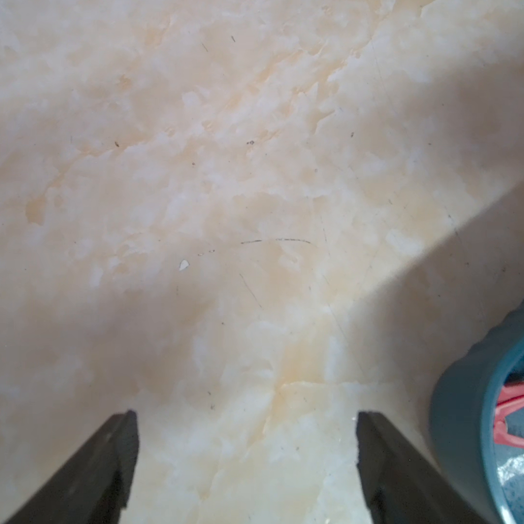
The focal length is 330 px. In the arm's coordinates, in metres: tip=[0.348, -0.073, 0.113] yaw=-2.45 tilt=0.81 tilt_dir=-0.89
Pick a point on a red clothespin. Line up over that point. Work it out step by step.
Red clothespin: pixel (518, 395)
Where the gripper would land: (242, 399)
Error right in the image ~ 0.157 m
Error up in the image ~ 0.001 m
Image right, in the arm's axes = (cos(yaw), sin(yaw)) = (cos(-2.45), sin(-2.45)) = (-0.770, -0.638)
Image up, in the arm's axes = (-sin(yaw), cos(yaw)) = (0.638, -0.770)
Move = error right * image right + error up * image up = 0.157 * (-0.770, -0.638) + 0.001 * (0.638, -0.770) = (-0.120, -0.101) m
Target = tip + move = (0.348, -0.073) + (-0.120, -0.101) = (0.228, -0.174) m
Distance to move = sqrt((-0.120)**2 + (-0.101)**2) = 0.157 m
Lined up before moving (within 0.02 m)? 0.157 >= 0.02, so no
